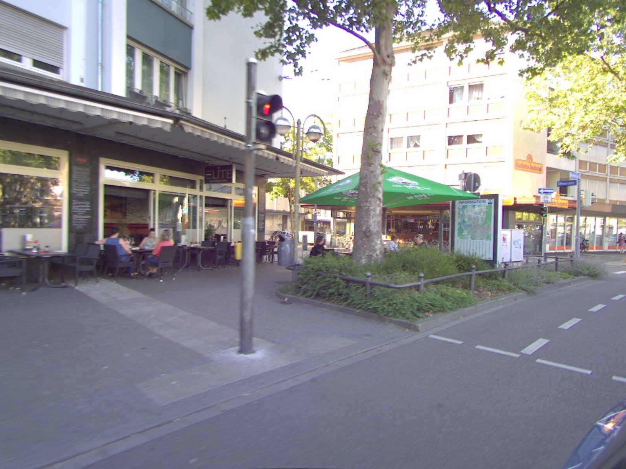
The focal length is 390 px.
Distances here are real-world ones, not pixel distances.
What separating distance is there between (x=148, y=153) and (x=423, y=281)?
8.66 meters

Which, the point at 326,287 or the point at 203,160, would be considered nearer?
the point at 326,287

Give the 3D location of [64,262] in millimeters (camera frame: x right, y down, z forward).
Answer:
(-5464, 604, 8320)

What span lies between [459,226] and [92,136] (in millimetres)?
10593

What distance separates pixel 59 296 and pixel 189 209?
33.5 m

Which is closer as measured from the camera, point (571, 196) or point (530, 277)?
point (530, 277)

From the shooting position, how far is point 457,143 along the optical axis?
91.0 feet

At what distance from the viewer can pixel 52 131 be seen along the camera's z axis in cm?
871

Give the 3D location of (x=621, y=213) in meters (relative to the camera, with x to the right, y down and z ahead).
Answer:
(25.82, -1.69, 33.63)

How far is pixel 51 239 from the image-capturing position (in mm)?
8758

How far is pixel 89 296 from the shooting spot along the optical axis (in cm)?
732

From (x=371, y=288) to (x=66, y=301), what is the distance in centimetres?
542

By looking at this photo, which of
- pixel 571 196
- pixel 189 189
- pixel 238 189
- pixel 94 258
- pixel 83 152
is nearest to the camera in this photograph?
pixel 94 258

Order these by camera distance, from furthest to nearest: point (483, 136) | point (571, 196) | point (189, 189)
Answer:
point (571, 196) > point (483, 136) > point (189, 189)

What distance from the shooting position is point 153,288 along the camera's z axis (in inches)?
328

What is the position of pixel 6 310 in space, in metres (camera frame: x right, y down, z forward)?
(-4.90, 1.17, 6.03)

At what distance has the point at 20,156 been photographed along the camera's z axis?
27.8 ft

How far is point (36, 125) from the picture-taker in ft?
27.5

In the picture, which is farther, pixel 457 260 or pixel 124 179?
pixel 124 179

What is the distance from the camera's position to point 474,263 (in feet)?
32.0

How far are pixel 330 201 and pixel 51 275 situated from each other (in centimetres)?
838

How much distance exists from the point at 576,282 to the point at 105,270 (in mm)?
12717

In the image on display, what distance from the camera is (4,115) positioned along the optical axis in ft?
25.9
